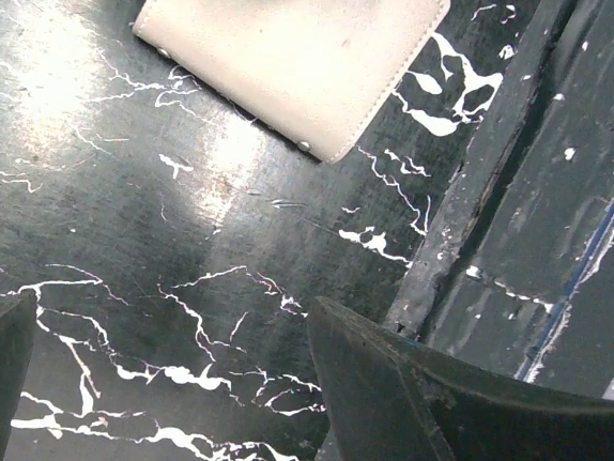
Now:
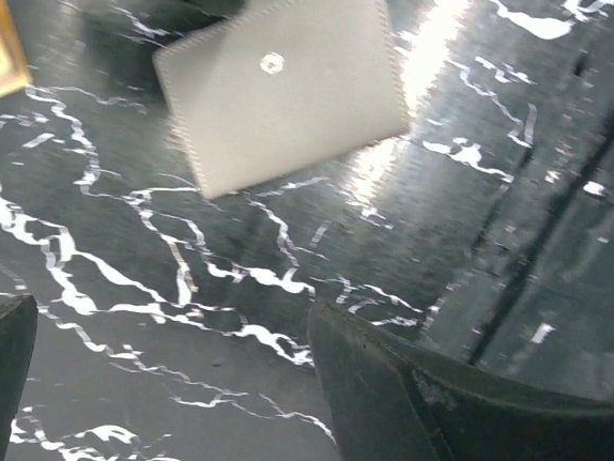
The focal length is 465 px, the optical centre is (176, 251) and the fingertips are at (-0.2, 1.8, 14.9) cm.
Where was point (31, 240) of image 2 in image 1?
out of view
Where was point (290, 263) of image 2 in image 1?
[207, 358]
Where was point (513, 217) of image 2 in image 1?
[409, 297]
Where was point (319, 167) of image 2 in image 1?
[236, 256]
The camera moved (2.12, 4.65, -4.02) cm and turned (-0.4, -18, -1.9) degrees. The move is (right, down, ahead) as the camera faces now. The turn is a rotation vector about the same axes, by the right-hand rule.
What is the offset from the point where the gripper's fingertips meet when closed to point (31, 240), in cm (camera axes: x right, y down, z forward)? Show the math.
Match in image 1: out of view, so can't triangulate
Estimated depth ≈ 27.8 cm
Right of the camera = (x − centre x) × depth ÷ focal length = (31 − 176) × 27.8 ÷ 465 = -8.7 cm
Down from the camera = (y − centre y) × depth ÷ focal length = (240 − 251) × 27.8 ÷ 465 = -0.7 cm
From the fingertips = (right, down, depth) − fingertips = (-8.7, -0.7, 27.8) − (-0.2, 1.8, 14.9) = (-8.5, -2.5, 12.9) cm
Would closing now pinch that exact spot? no
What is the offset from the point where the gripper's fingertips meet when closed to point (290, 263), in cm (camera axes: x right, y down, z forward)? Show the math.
Match in image 1: (207, 358)
Lens distortion: small
Corrected for the turn = (207, 358) rotated by (0.4, 18, 1.9) degrees = (358, 366)
Parallax in y = 366 − 263 = 103 px
Pixels from centre = 366 − 251 = 115 px
Depth = (focal length × move down − pixels from centre × move ahead) ÷ parallax = (465 × 4.65 − 115 × (-4.02)) ÷ 103 = (2162.25 − (-462.3)) ÷ 103 = 2624.55 ÷ 103 = 25.5 cm
Right of the camera = (x − centre x) × depth ÷ focal length = (290 − 176) × 25.5 ÷ 465 = 6.3 cm
Down from the camera = (y − centre y) × depth ÷ focal length = (263 − 251) × 25.5 ÷ 465 = 0.7 cm
From the fingertips = (right, down, depth) − fingertips = (6.3, 0.7, 25.5) − (-0.2, 1.8, 14.9) = (6.5, -1.1, 10.6) cm
Would closing now pinch that exact spot? no
